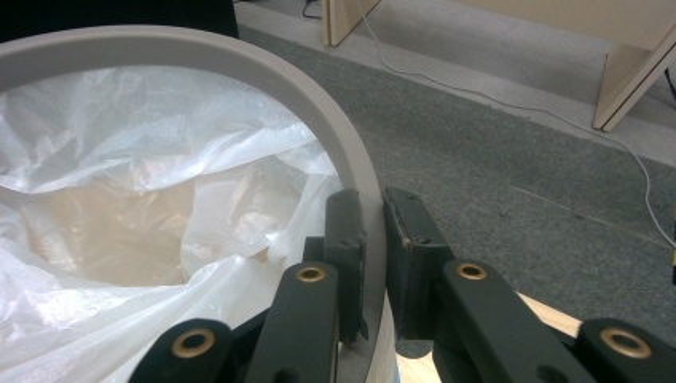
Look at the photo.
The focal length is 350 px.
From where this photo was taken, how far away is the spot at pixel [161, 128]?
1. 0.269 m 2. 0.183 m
2.
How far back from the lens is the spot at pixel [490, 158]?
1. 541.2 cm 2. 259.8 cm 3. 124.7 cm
3.
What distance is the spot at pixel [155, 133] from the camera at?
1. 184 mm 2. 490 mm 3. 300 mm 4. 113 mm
1.
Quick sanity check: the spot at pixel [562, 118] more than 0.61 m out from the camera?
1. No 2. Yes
2.
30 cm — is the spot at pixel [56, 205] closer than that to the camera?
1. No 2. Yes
2.
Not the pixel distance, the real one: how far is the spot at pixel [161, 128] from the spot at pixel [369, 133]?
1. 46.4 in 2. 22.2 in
1.
